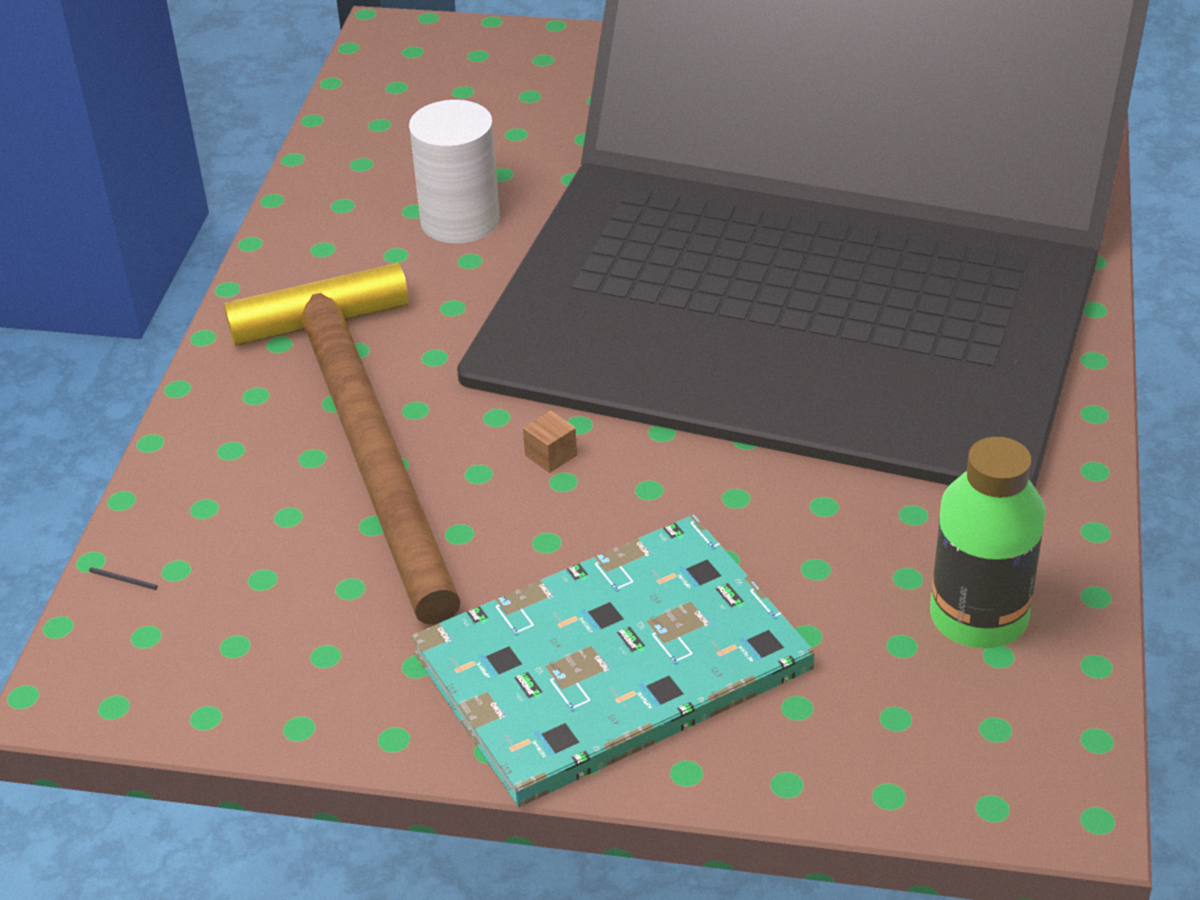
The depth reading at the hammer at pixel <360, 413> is 1.159m.
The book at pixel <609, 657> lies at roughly 1.030m from the camera.
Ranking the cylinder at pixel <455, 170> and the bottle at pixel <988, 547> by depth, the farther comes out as the cylinder.
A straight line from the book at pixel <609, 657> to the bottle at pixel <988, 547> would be 0.197m long.
